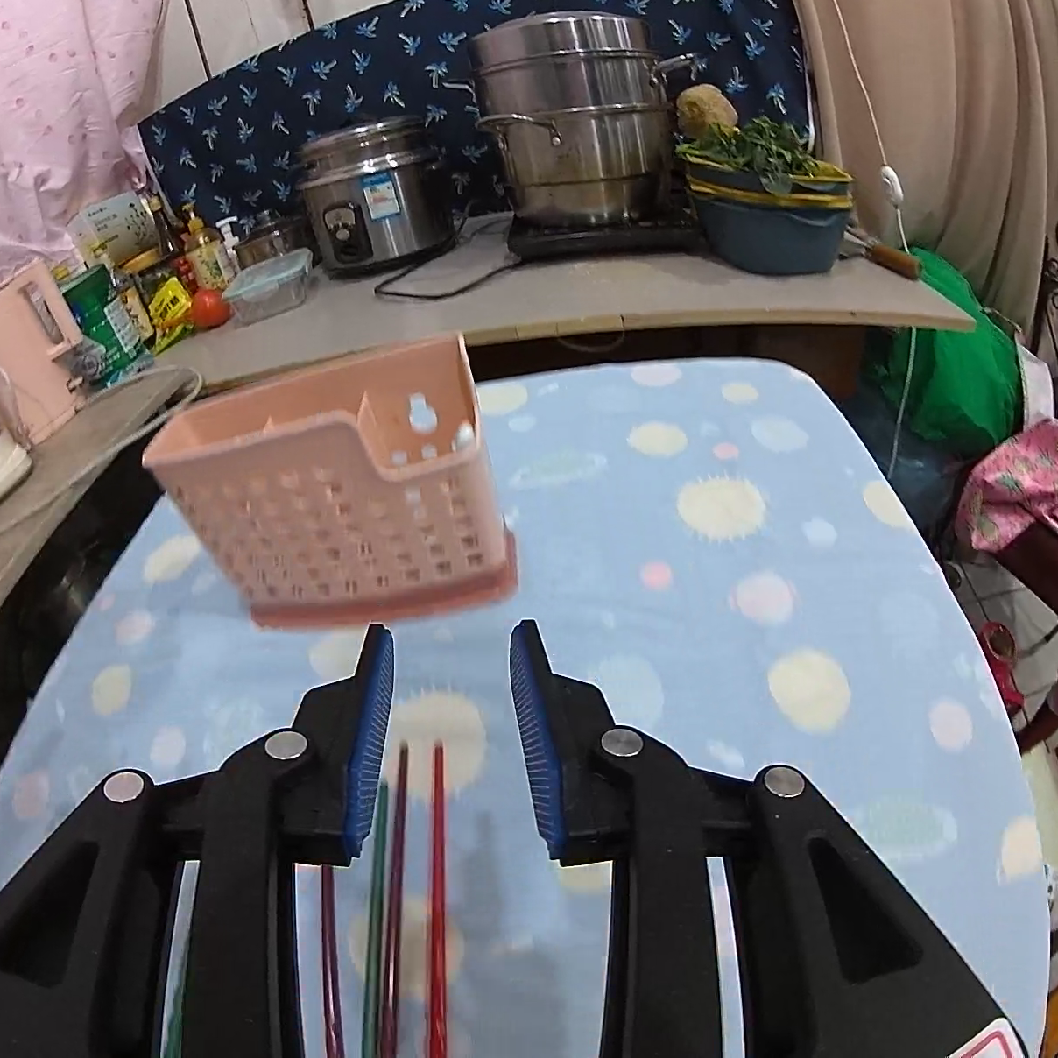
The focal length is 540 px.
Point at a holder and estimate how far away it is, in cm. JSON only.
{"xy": [334, 516], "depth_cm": 28.2}
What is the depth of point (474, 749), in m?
0.253
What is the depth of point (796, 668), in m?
0.232
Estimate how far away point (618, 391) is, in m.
0.474
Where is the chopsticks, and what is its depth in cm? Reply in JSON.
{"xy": [399, 864], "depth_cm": 21.3}
